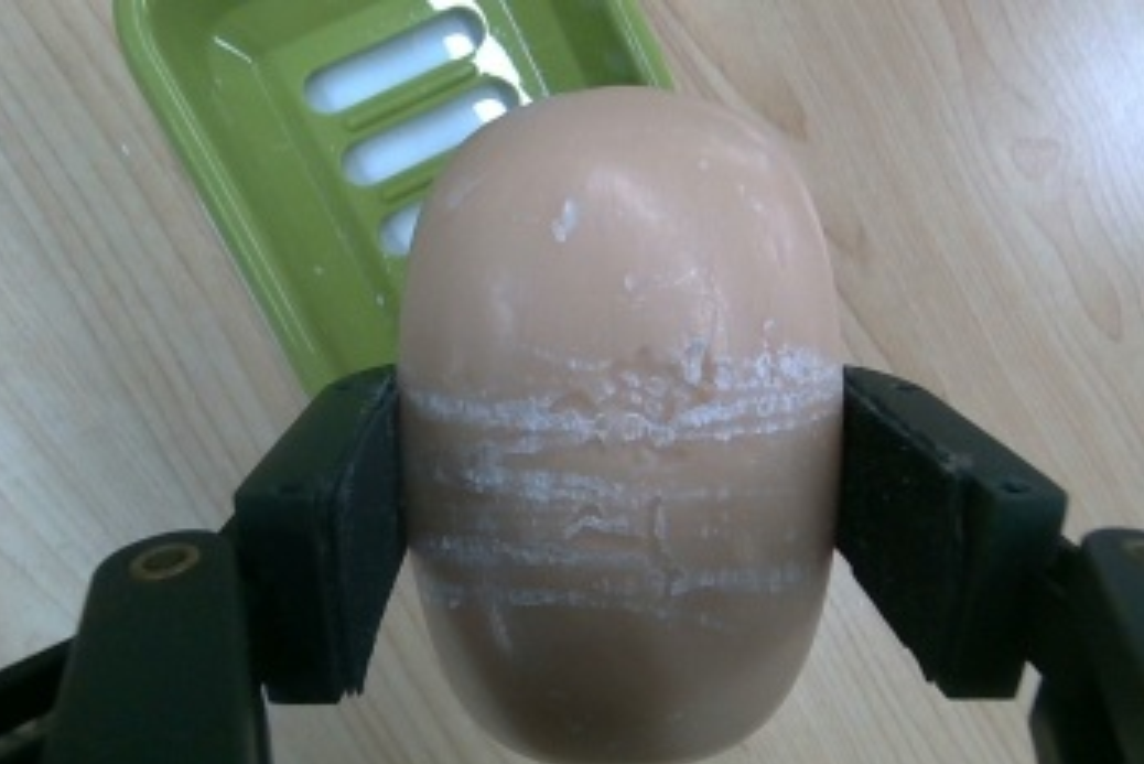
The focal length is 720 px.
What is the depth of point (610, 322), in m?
0.070
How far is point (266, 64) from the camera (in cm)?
15.8
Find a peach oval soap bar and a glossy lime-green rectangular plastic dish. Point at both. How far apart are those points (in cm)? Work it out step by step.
Peach oval soap bar: at (619, 345), depth ~ 7.1 cm
Glossy lime-green rectangular plastic dish: at (319, 97), depth ~ 16.0 cm
Difference across the image ~ 8.8 cm
Depth difference = 16.0 - 7.1 = 8.9 cm
Straight-line distance = sqrt(difference across the image**2 + depth difference**2) = sqrt(8.8**2 + 8.9**2) = 12.5 cm
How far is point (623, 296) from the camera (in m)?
0.070
